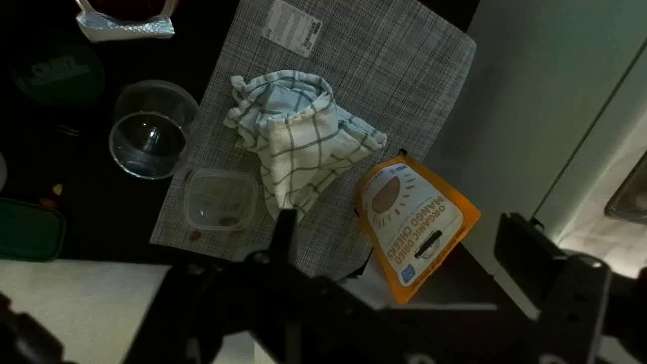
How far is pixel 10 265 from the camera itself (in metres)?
0.451

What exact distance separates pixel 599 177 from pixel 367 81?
291mm

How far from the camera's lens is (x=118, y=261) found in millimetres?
493

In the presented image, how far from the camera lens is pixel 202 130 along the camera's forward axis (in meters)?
0.433

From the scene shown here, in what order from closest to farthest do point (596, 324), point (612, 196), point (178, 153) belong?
point (596, 324)
point (178, 153)
point (612, 196)

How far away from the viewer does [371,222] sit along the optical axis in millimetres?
486

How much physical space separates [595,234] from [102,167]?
0.607 metres

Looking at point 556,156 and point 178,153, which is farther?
point 556,156

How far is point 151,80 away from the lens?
395 millimetres

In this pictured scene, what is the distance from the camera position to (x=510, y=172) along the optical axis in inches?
20.71

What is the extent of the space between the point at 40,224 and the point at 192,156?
18.5cm

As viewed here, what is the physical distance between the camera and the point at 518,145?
524 millimetres

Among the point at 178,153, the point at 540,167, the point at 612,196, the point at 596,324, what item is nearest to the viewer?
the point at 596,324

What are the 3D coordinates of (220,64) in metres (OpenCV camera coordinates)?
(-0.116, -0.131, 0.408)

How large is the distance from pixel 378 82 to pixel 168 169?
0.269 meters

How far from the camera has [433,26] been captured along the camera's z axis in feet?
1.486

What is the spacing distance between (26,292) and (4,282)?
0.026 metres

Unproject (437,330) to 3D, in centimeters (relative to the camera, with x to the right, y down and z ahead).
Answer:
(2.7, 3.5, 8.8)

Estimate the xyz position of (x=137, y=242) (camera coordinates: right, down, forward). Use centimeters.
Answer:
(-24.5, 7.7, 48.3)

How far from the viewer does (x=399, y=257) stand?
0.432m

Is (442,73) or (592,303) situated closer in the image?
(592,303)

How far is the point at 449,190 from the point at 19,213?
0.480 metres

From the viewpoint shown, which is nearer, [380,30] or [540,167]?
[380,30]
